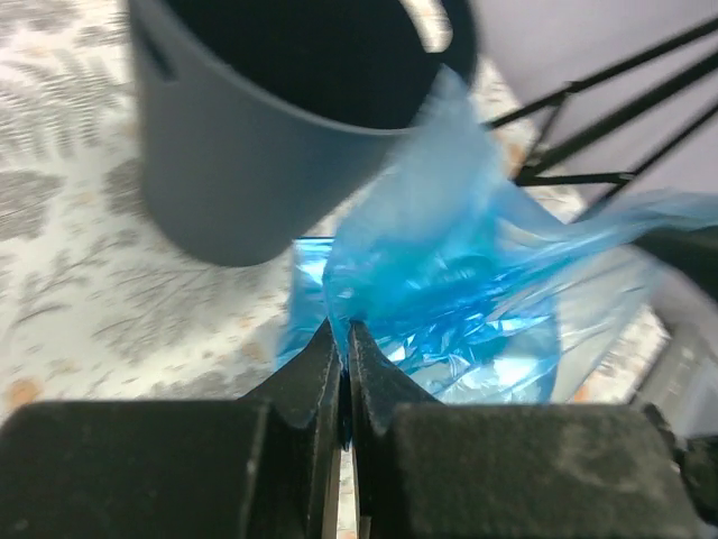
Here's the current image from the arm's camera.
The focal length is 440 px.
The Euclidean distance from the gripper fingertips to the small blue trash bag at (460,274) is 42 millimetres.
